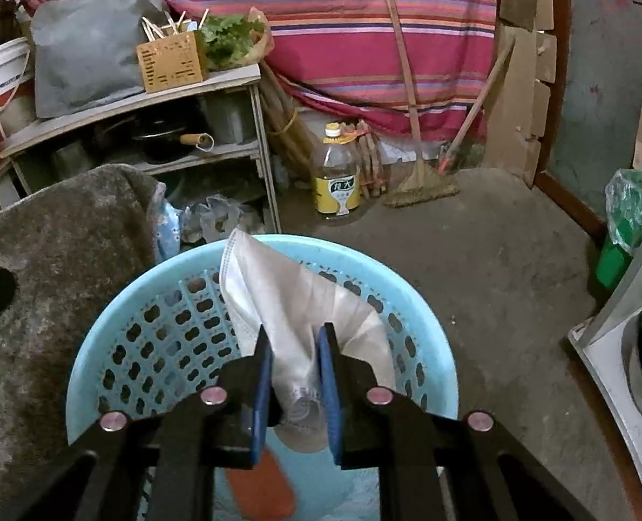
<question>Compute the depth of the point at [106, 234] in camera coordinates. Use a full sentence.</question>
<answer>From where the picture was taken, the point at [106, 234] is about 321 millimeters away.</answer>
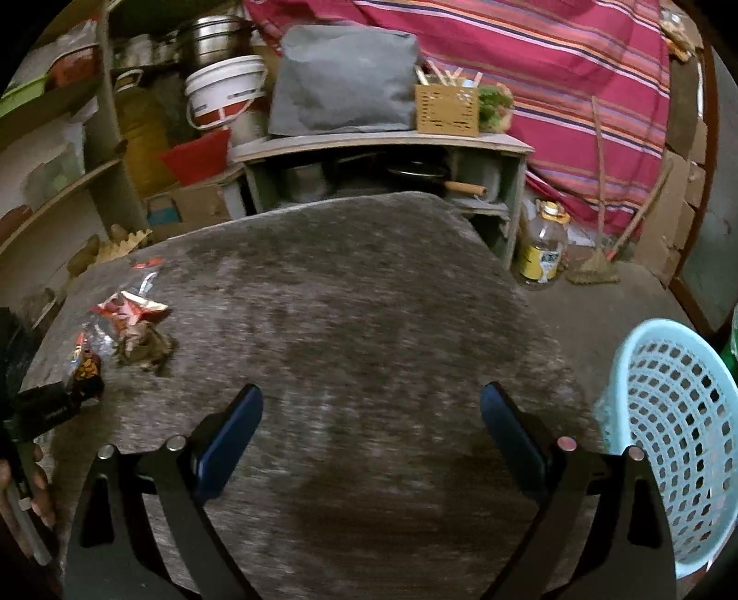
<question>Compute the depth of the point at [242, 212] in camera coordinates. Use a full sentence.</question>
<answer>From where the picture was taken, the point at [242, 212] is about 709 millimeters away.</answer>
